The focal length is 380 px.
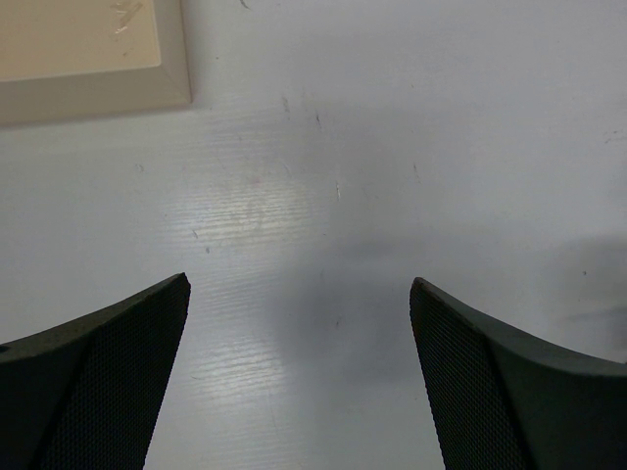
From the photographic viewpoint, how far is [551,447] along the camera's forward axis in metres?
0.063

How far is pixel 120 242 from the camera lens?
0.294 m

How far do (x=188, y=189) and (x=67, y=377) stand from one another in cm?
23.4

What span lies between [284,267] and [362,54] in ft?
0.588

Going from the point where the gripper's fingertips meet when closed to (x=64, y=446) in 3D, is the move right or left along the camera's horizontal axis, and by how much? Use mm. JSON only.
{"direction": "left", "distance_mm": 44}

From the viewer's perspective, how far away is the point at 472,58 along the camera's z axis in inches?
12.00

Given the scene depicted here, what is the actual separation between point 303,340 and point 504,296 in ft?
0.540

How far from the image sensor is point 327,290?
0.985 ft

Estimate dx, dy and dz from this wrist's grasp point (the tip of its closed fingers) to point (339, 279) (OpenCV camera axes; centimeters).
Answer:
(2.7, 1.5, 15.1)

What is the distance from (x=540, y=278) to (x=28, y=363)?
1.102 ft

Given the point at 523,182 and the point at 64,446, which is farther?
the point at 523,182

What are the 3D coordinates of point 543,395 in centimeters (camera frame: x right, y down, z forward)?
(3.8, 2.6, 6.2)

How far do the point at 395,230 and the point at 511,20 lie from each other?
0.641 feet

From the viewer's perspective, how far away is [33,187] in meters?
0.291

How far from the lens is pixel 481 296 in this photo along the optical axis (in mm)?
305

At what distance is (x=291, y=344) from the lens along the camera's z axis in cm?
29.9

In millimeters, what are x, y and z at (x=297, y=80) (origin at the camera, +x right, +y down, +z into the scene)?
(-12, -123, 299)

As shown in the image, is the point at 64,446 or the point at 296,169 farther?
the point at 296,169

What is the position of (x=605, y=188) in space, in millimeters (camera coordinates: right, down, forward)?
(240, -40, 309)

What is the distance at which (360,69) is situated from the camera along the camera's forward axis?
0.301 m

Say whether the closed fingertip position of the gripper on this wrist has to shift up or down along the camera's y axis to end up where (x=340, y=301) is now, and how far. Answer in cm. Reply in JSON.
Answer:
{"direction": "down", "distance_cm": 3.2}

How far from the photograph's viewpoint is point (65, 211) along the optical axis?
29.2cm

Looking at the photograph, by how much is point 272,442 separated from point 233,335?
0.090m

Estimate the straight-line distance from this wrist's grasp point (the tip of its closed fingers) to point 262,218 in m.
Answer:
0.156

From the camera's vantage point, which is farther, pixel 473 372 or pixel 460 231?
pixel 460 231
